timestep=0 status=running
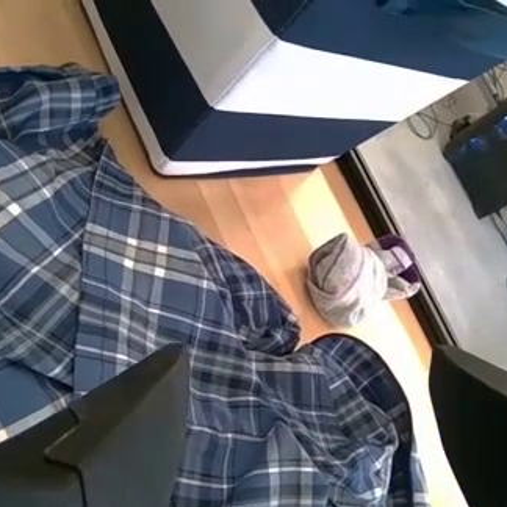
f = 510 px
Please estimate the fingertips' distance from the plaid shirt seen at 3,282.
17.4 centimetres

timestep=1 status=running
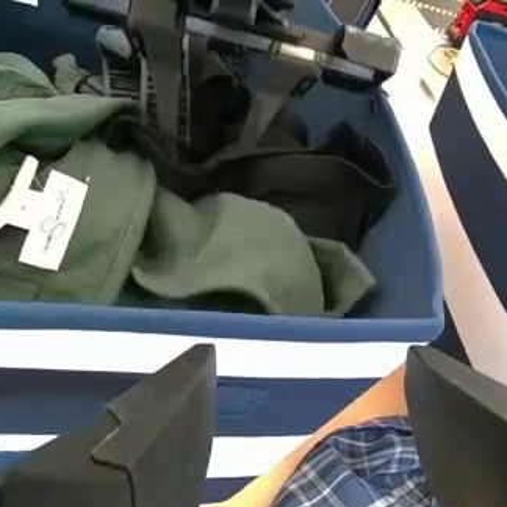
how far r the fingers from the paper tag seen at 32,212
16.3 centimetres

